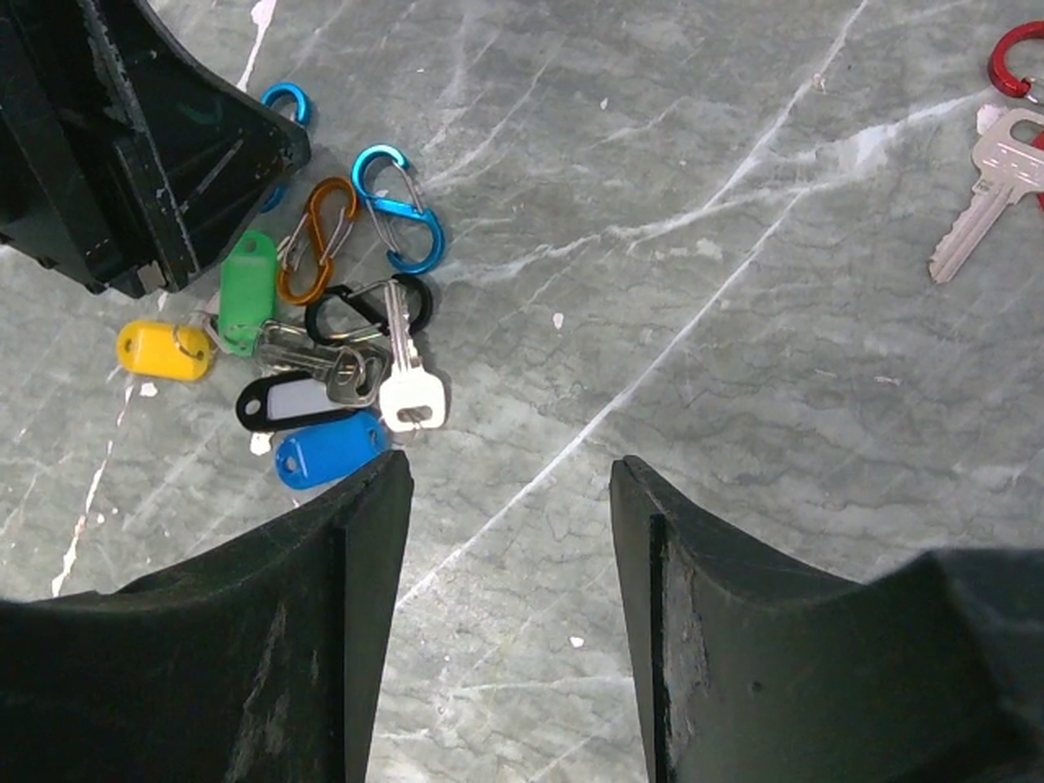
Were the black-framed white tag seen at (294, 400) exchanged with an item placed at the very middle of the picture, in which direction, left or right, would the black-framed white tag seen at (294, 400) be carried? right
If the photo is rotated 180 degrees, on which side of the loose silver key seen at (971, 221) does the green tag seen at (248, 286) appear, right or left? right
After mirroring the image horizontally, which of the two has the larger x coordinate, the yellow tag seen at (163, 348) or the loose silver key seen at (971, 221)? the yellow tag
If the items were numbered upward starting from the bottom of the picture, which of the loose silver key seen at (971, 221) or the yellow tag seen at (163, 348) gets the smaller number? the yellow tag
